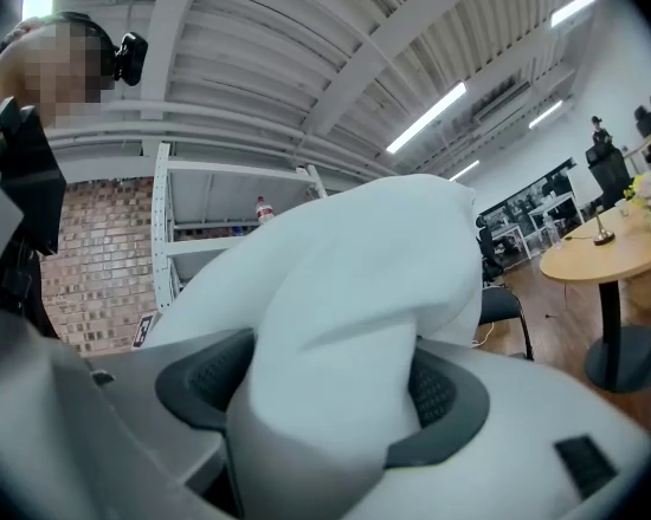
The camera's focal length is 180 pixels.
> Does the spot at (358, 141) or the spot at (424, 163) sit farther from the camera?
The spot at (424, 163) is further away.
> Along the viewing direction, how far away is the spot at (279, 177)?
The camera is 1.00 metres from the spot at (279, 177).
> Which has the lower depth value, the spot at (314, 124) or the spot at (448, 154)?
Looks like the spot at (314, 124).
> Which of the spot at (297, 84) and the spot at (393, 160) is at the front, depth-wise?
The spot at (297, 84).
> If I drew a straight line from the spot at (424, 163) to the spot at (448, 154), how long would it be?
They're about 0.63 metres apart.
